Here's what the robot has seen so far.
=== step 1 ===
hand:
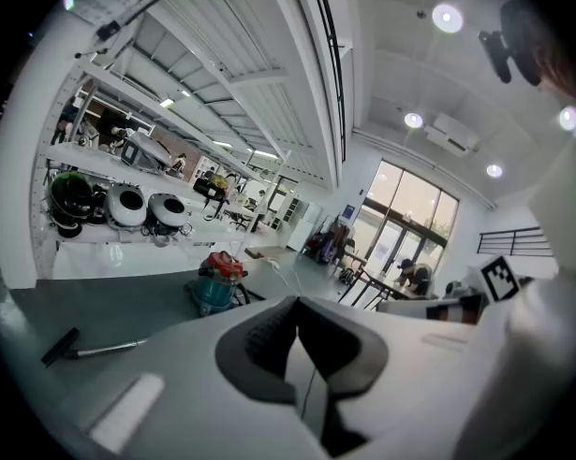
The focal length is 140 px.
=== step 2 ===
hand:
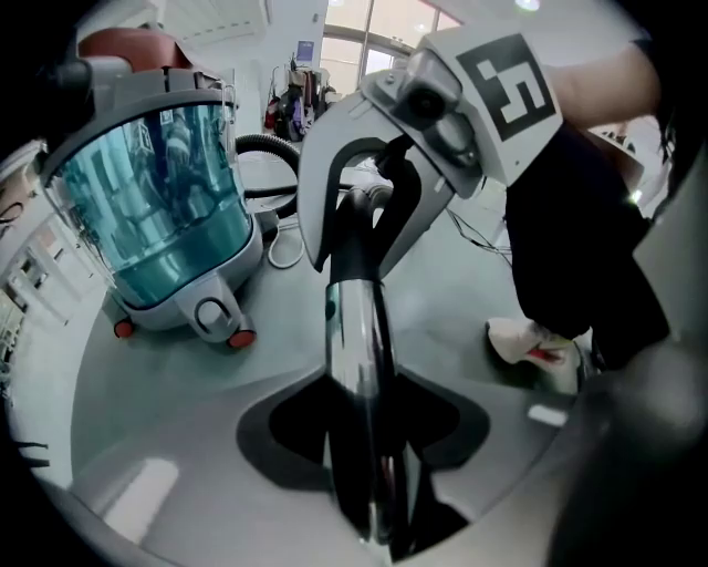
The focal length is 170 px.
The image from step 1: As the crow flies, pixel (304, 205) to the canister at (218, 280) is 4.06 m.
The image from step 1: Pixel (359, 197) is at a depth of 4.36 m.
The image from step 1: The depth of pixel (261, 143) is 1.61 m.
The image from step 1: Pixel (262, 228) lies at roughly 5.07 m from the camera.
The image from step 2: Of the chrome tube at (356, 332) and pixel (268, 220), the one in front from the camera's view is the chrome tube at (356, 332).
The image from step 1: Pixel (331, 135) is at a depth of 2.29 m.
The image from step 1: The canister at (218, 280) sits 0.88 m from the camera.
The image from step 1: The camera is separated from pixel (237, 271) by 1.00 m.
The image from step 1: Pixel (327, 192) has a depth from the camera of 4.67 m.
